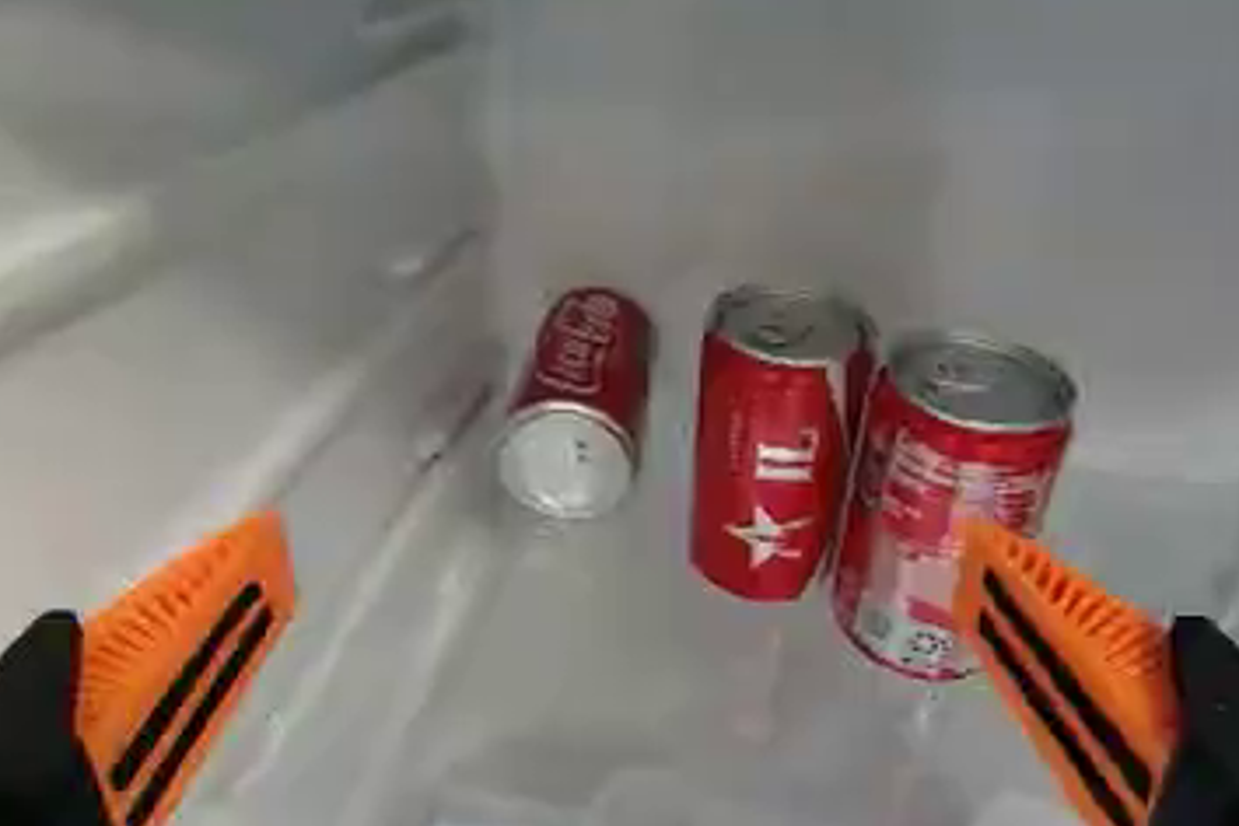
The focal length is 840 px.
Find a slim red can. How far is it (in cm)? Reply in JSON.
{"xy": [778, 439], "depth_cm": 26.2}
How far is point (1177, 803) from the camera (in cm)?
11.0
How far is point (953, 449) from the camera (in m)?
0.232
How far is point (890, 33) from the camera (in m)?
0.344
